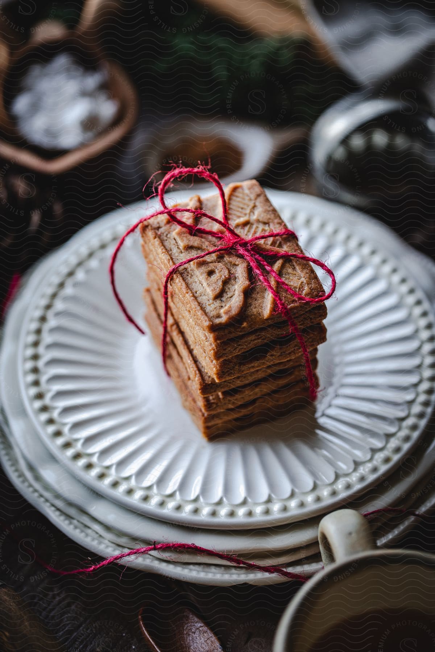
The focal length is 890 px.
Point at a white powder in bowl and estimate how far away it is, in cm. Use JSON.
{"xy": [63, 104], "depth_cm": 57.5}
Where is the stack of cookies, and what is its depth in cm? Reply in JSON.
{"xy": [231, 316], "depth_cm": 38.3}
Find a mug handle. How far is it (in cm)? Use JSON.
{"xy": [344, 536], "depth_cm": 34.2}
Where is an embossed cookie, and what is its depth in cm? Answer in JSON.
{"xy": [228, 272], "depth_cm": 39.6}
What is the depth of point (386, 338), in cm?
46.5
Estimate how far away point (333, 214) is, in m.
0.517
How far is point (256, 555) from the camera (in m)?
0.393
